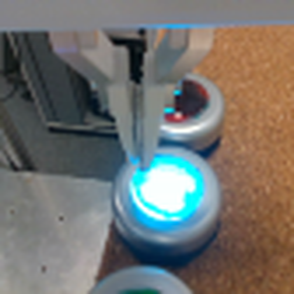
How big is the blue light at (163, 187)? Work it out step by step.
True size ≈ 4.1 cm
Edges: (131, 187), (201, 187)
Apparent size = 201 - 131 = 70 px
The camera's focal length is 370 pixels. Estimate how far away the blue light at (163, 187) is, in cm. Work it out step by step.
Distance from the camera = focal length * true size / apparent size = 370 * 4.1 / 70 = 21.7 cm
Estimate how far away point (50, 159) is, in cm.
192.6
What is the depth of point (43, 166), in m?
1.899
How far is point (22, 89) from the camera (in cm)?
222.4
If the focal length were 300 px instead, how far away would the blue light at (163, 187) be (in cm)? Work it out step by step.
Distance from the camera = focal length * true size / apparent size = 300 * 4.1 / 70 = 17.6 cm
